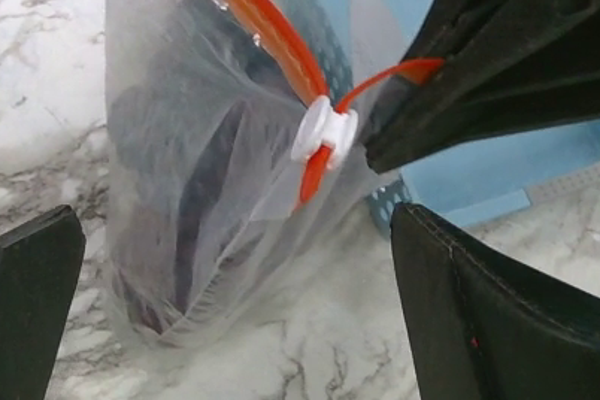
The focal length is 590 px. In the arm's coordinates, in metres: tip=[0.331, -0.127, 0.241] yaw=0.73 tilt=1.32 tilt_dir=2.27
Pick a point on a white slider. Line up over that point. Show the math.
White slider: pixel (320, 135)
Spot straight below the gripper: (208, 334)
Offset right in the image ≈ 0.020 m
Offset up in the image ≈ 0.020 m
Image right, in the arm's axes = (cos(yaw), sin(yaw)) = (cos(0.73), sin(0.73)) = (0.745, 0.667)
Image up, in the arm's axes = (-sin(yaw), cos(yaw)) = (-0.667, 0.745)
Move = offset right · image right + offset up · image up = 0.020 · (0.745, 0.667) + 0.020 · (-0.667, 0.745) = (0.002, 0.028) m
Target = tip + move = (0.331, -0.127) + (0.002, 0.028) = (0.333, -0.099) m
Distance to move = √(0.002² + 0.028²) = 0.028 m
Lined up before the move (within 0.02 m)? 0.028 ≥ 0.02, so no
